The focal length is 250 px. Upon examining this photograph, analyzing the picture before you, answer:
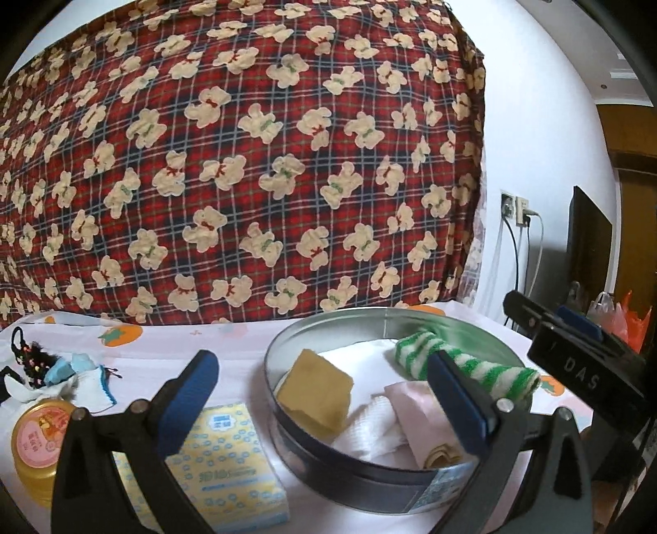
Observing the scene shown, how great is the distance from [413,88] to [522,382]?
533 millimetres

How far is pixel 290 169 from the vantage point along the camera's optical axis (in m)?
0.370

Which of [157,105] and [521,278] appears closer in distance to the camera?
[157,105]

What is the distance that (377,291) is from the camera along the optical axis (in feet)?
1.686

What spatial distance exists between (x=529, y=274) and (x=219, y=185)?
0.930m

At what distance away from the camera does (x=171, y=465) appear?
9.9 centimetres

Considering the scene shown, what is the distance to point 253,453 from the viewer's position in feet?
0.404

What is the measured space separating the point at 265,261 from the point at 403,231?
0.283 metres

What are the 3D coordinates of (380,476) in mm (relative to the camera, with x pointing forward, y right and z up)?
(106, 33, -109)

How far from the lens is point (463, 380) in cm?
7.7

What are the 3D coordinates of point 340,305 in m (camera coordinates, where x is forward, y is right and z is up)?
(0.497, 0.037, -0.048)

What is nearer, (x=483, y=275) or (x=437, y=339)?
(x=437, y=339)

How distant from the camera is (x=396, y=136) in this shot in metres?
0.409

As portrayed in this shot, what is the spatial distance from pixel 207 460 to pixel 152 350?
28.8 cm

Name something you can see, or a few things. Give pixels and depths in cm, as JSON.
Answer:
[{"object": "tan sponge", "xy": [316, 394], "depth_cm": 18.9}, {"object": "round tin", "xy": [287, 439], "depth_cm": 14.9}, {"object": "desk", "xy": [230, 341], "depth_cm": 37.4}]

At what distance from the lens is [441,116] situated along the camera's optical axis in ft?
1.420

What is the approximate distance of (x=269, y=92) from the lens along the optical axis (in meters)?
0.329

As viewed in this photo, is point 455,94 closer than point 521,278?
Yes
